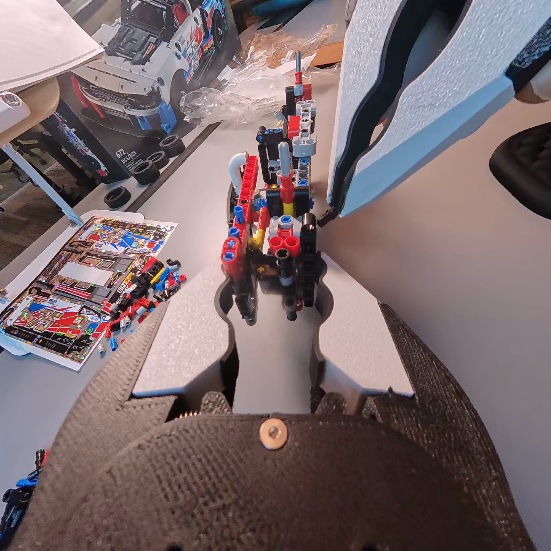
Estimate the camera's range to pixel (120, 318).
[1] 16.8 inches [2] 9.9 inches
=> [2] 9.9 inches
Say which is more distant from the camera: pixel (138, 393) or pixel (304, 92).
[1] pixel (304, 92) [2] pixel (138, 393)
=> [1] pixel (304, 92)
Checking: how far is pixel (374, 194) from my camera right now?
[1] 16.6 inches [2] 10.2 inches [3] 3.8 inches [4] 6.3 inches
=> [3] 3.8 inches
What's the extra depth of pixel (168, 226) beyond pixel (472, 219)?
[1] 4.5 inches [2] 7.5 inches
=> [1] 4.5 inches
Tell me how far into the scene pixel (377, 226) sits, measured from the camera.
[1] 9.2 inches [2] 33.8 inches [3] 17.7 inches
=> [1] 9.2 inches
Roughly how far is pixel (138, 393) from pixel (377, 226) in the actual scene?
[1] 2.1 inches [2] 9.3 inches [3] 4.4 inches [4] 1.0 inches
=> [2] 9.3 inches
